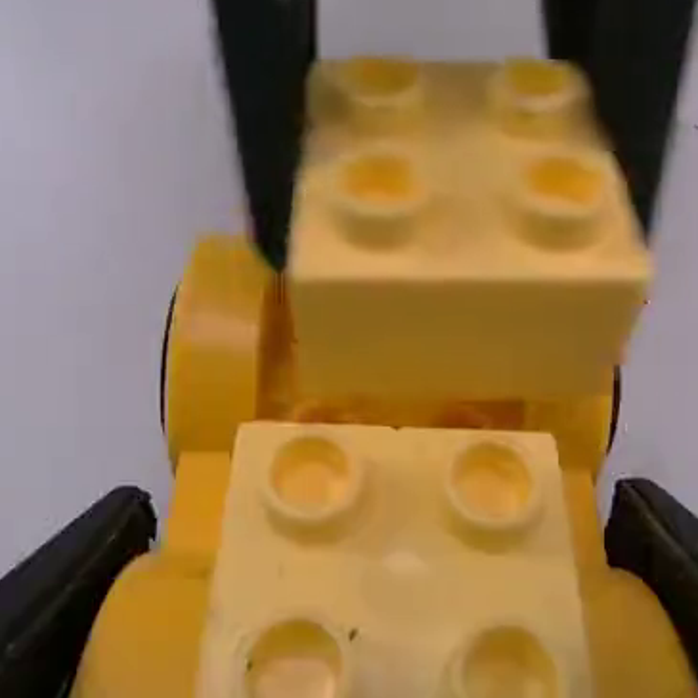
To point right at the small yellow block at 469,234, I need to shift 0.8 cm to the right and 4.2 cm up.
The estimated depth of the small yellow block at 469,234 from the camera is 7.4 cm.
